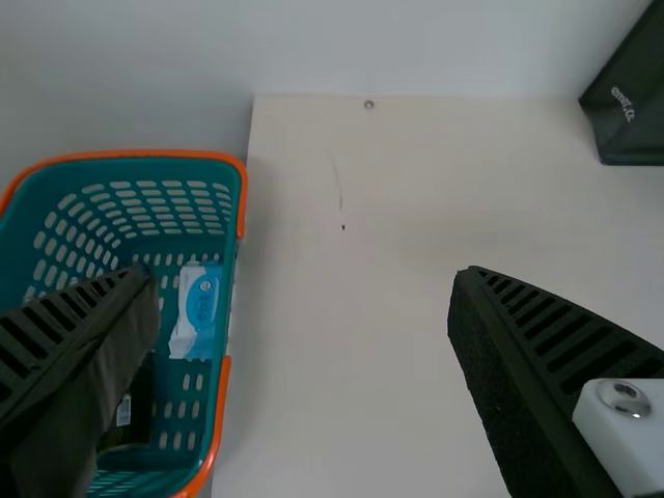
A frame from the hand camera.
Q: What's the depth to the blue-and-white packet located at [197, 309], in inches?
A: Around 21.5 in.
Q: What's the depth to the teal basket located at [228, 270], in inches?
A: Around 16.3 in.
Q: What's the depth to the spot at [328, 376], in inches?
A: Around 16.7 in.
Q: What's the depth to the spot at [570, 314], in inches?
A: Around 3.4 in.
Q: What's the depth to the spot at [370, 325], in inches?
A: Around 17.7 in.
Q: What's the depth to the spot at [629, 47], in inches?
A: Around 20.2 in.
